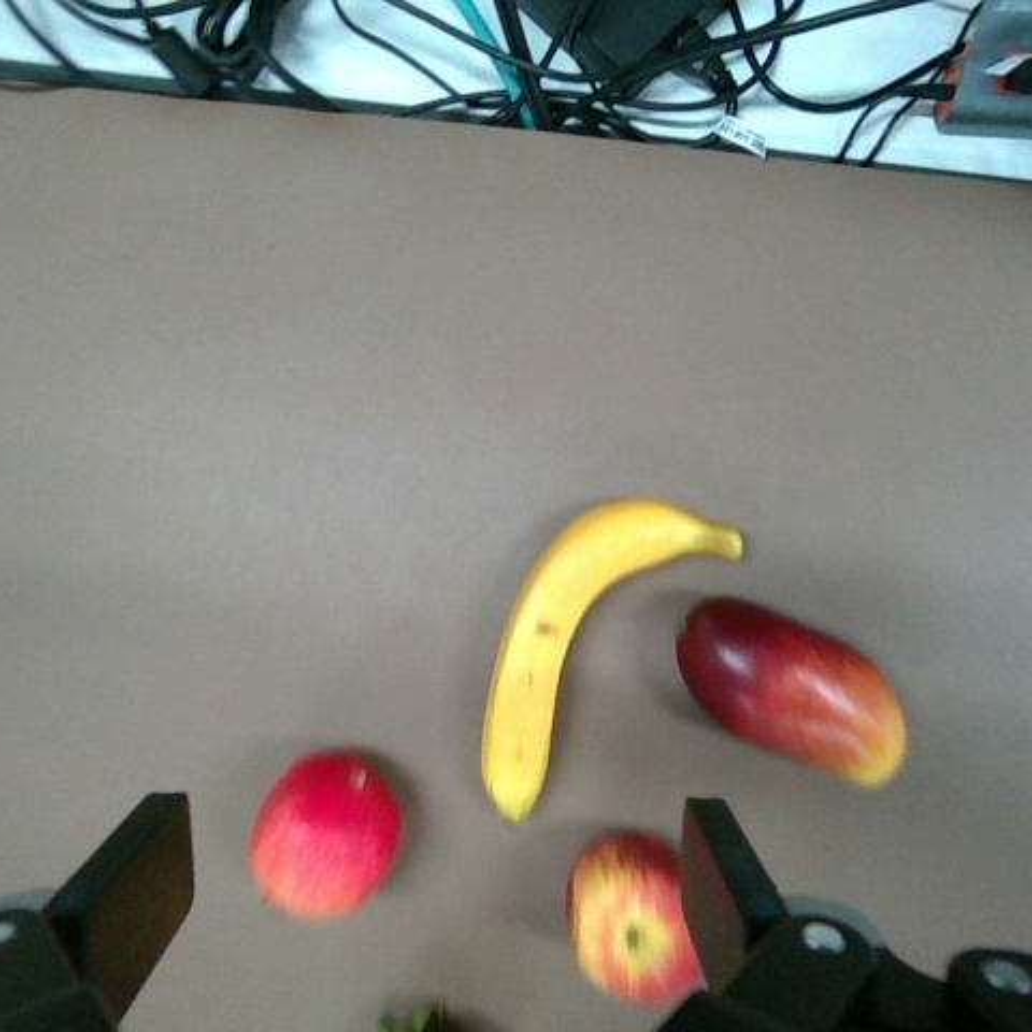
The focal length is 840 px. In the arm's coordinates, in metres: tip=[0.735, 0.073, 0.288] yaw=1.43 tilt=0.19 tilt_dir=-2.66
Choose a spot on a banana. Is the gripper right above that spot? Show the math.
Banana: at (618, 538)
Where the gripper would land: (527, 681)
Gap right in the picture ≈ 0.046 m
Gap up in the picture ≈ 0.071 m
Picture right, in the arm's axes = (cos(yaw), sin(yaw)) = (cos(1.43), sin(1.43)) = (0.140, 0.990)
Picture up, in the arm's axes = (-sin(yaw), cos(yaw)) = (-0.990, 0.140)
Move = gap right · picture right + gap up · picture up = 0.046 · (0.140, 0.990) + 0.071 · (-0.990, 0.140) = (-0.064, 0.055) m
Goal = tip + move = (0.735, 0.073) + (-0.064, 0.055) = (0.671, 0.128) m
Distance to move = √((-0.064)² + 0.055²) = 0.084 m
Lined up (within 0.02 m)? 0.084 ≥ 0.02, so no
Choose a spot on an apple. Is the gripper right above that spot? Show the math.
Apple: at (325, 833)
Where the gripper would land: (527, 681)
Gap right in the picture ≈ -0.099 m
Gap up in the picture ≈ -0.071 m
Picture right, in the arm's axes = (cos(yaw), sin(yaw)) = (cos(1.43), sin(1.43)) = (0.140, 0.990)
Picture up, in the arm's axes = (-sin(yaw), cos(yaw)) = (-0.990, 0.140)
Move = gap right · picture right + gap up · picture up = -0.099 · (0.140, 0.990) + (-0.071) · (-0.990, 0.140) = (0.056, -0.108) m
Goal = tip + move = (0.735, 0.073) + (0.056, -0.108) = (0.791, -0.035) m
Distance to move = √(0.056² + (-0.108)²) = 0.122 m
Lined up (within 0.02 m)? 0.122 ≥ 0.02, so no
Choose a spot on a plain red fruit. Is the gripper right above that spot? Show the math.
Plain red fruit: at (790, 689)
Where the gripper would land: (527, 681)
Gap right in the picture ≈ 0.125 m
Gap up in the picture ≈ -0.003 m
Picture right, in the arm's axes = (cos(yaw), sin(yaw)) = (cos(1.43), sin(1.43)) = (0.140, 0.990)
Picture up, in the arm's axes = (-sin(yaw), cos(yaw)) = (-0.990, 0.140)
Move = gap right · picture right + gap up · picture up = 0.125 · (0.140, 0.990) + (-0.003) · (-0.990, 0.140) = (0.020, 0.123) m
Goal = tip + move = (0.735, 0.073) + (0.020, 0.123) = (0.755, 0.196) m
Distance to move = √(0.020² + 0.123²) = 0.125 m
Lined up (within 0.02 m)? 0.125 ≥ 0.02, so no
